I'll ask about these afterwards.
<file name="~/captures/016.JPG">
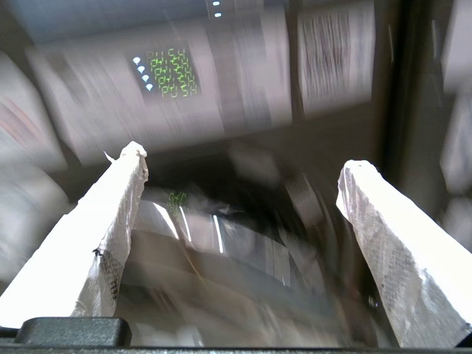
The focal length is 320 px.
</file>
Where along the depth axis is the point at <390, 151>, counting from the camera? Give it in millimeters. about 528 millimetres
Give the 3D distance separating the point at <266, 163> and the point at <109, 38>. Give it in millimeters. about 259 millimetres
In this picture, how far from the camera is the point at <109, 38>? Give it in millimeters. about 319 millimetres
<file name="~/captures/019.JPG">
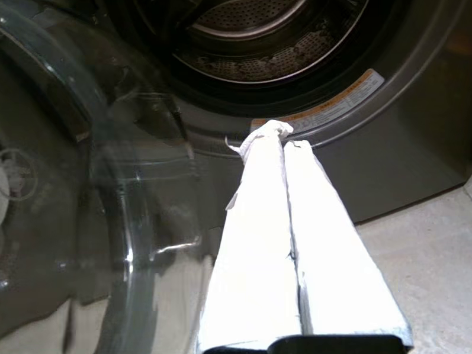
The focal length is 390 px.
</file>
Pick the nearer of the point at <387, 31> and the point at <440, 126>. the point at <387, 31>
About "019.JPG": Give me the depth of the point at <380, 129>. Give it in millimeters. about 664 millimetres
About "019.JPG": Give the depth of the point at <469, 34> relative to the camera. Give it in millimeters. about 567 millimetres
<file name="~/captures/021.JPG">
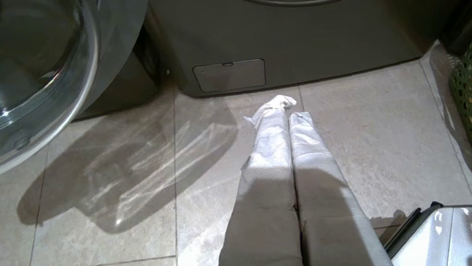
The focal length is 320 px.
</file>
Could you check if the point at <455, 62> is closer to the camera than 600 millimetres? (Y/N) N
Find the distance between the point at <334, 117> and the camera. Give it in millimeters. about 776 millimetres
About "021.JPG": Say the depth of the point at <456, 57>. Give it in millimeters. about 797 millimetres
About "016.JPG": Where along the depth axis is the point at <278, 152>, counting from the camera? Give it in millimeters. about 464 millimetres
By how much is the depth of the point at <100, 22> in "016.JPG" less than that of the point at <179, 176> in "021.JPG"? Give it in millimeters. 460 millimetres
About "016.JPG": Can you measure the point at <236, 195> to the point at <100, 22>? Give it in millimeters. about 282 millimetres
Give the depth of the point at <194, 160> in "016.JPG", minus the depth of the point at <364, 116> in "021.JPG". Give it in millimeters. -338 millimetres
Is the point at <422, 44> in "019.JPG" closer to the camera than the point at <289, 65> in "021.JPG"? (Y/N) Y
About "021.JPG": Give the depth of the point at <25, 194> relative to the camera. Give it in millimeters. about 811 millimetres
